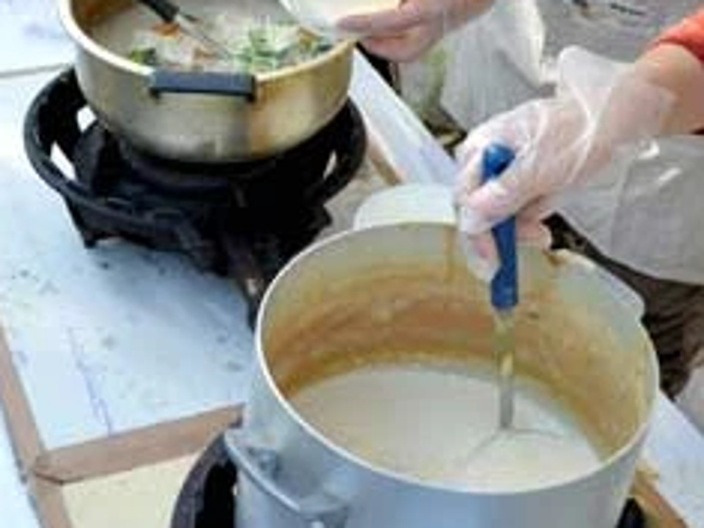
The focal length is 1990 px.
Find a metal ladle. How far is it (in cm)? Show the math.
Location: (504, 325)
Endpoints: (501, 145), (504, 439)
Size in pixels = √((504 − 501)² + (439 − 145)²) = 294 px
Physical size ≈ 22.7 cm
Distance from the camera = focal length × physical size / size in pixels = 1990 × 22.7 / 294 = 153.6 cm
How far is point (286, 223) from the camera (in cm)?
187.5
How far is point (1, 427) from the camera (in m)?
1.705
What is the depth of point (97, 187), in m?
1.861
